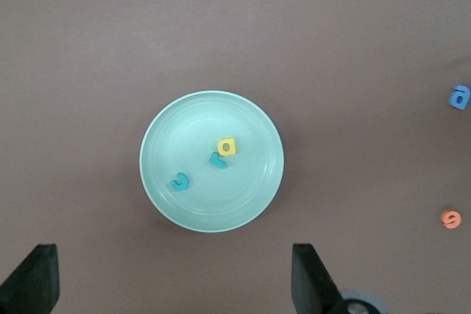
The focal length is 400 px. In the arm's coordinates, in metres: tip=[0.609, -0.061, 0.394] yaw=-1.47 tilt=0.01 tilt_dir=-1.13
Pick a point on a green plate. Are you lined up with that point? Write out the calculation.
Green plate: pixel (224, 197)
Going straight down, the gripper lands at: (191, 123)
Error right in the picture ≈ 0.044 m
Error up in the picture ≈ -0.107 m
Picture right, in the arm's axes = (cos(yaw), sin(yaw)) = (cos(-1.47), sin(-1.47)) = (0.101, -0.995)
Picture up, in the arm's axes = (-sin(yaw), cos(yaw)) = (0.995, 0.101)
Move = error right · picture right + error up · picture up = 0.044 · (0.101, -0.995) + (-0.107) · (0.995, 0.101) = (-0.102, -0.055) m
Target = tip + move = (0.609, -0.061) + (-0.102, -0.055) = (0.507, -0.116) m
Distance to move = √((-0.102)² + (-0.055)²) = 0.116 m
Lined up (within 0.02 m)? 0.116 ≥ 0.02, so no
